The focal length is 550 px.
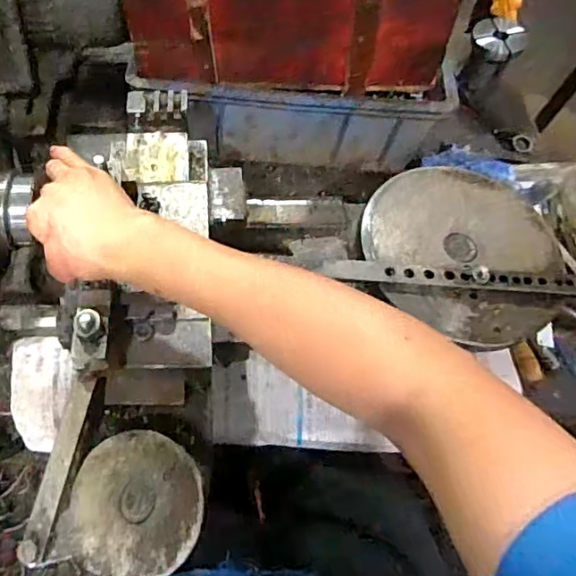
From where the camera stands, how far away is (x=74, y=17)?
611mm

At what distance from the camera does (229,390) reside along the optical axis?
631 millimetres

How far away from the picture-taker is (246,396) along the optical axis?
0.629 meters

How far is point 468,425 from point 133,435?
0.267 metres

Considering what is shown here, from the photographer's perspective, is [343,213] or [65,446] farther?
[343,213]

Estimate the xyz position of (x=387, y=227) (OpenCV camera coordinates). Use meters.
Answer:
(0.094, -0.068, 0.595)

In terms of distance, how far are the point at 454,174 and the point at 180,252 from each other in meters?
0.376

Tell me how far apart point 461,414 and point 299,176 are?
1.778 feet

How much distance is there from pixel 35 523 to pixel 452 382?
0.315m

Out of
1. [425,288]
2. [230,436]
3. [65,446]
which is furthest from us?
[230,436]

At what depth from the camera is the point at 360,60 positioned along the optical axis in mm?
620

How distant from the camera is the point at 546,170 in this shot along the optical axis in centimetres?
77.7

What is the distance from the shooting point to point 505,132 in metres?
0.842

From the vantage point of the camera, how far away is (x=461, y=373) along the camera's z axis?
31.8 cm

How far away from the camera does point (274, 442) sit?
25.17 inches

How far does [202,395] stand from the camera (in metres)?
0.501

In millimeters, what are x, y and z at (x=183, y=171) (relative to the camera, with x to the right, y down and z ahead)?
(-115, -126, 566)

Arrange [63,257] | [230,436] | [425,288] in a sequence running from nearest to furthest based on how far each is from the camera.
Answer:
[63,257] → [425,288] → [230,436]

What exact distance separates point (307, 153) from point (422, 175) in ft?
0.655

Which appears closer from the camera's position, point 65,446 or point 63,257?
point 63,257

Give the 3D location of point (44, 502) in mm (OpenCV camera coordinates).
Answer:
(-189, 160, 422)

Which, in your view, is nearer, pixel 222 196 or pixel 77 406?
pixel 77 406

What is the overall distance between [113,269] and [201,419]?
6.98 inches
